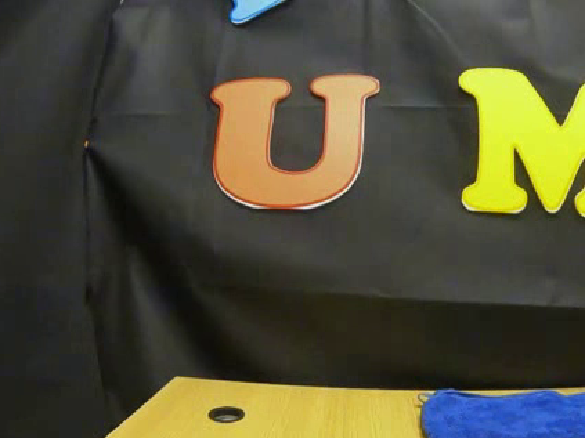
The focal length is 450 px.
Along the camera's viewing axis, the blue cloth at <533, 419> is 47.4 cm out.
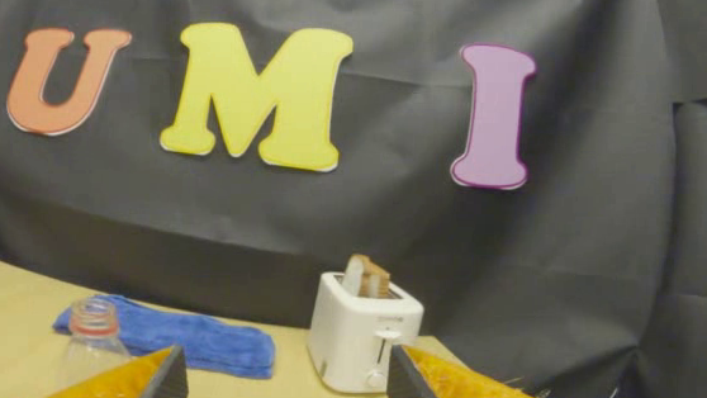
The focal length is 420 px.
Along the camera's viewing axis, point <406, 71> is 75.6 cm out.
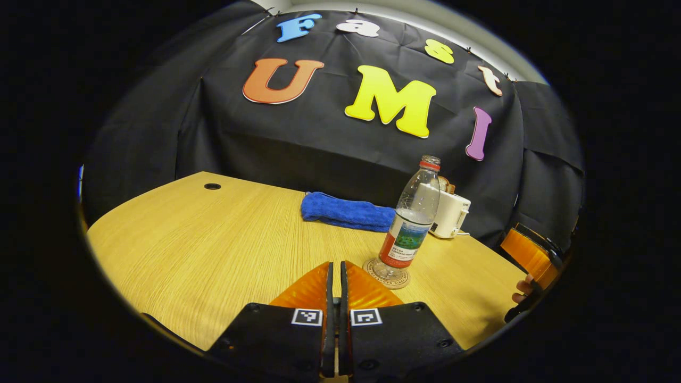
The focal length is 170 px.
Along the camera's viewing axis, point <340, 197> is 64.0 cm out.
